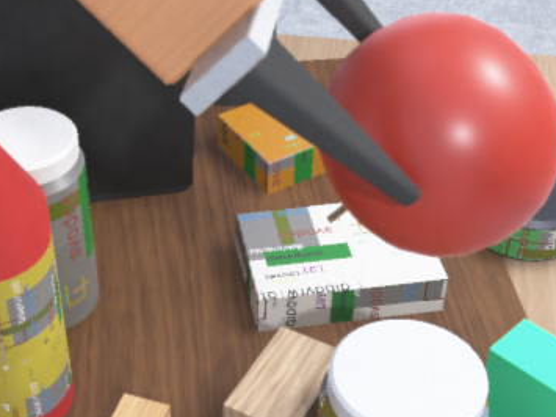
depth at the block at (x=276, y=413) ... 55.8 centimetres
the spot at pixel (x=16, y=392) camera distance ... 57.8 centimetres
sensor-to-spot at pixel (x=46, y=141) distance ... 60.3 centimetres
depth of the spot at pixel (x=24, y=328) ... 55.4 centimetres
farthest of the spot at pixel (x=36, y=381) and the spot at pixel (x=384, y=218) ... the spot at pixel (x=36, y=381)
depth of the spot at pixel (x=32, y=229) ... 52.7 centimetres
depth reading for the spot at pixel (x=44, y=298) ... 55.7 centimetres
